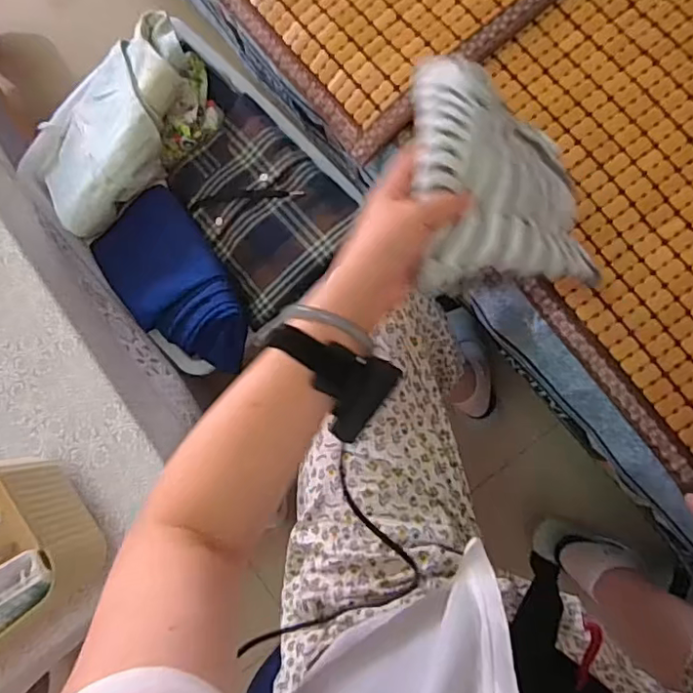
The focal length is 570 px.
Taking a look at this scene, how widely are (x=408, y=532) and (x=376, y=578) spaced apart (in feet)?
0.160

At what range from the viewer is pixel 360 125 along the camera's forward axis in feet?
2.266

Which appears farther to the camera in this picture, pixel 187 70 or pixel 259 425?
pixel 187 70

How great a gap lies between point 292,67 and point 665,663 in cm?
88.3

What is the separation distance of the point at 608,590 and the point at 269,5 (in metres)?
0.918

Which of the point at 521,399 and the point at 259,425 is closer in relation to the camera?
the point at 259,425

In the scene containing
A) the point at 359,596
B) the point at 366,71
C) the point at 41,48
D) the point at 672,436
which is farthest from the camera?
the point at 41,48

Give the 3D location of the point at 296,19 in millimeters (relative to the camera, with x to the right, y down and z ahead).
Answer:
(-63, -408, 712)

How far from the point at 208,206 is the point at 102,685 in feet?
2.180

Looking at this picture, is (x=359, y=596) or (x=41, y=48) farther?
(x=41, y=48)

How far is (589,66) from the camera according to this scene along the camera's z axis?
648 mm

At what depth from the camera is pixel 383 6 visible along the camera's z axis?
2.262ft

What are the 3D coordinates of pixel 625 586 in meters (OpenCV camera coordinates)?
(0.394, 0.338, 0.808)

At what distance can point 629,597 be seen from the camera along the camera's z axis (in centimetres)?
79.3

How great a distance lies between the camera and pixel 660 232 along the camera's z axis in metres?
0.621

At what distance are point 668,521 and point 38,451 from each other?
0.765 m

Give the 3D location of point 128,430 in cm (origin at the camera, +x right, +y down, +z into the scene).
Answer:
(-23.6, 9.1, 61.9)

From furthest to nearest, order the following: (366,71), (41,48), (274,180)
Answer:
1. (41,48)
2. (274,180)
3. (366,71)

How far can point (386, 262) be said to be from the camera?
1.327 feet

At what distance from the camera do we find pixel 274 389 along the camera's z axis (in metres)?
0.379

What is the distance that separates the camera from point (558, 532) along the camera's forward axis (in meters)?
0.948

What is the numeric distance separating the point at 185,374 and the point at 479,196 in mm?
529

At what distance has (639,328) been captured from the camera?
610mm
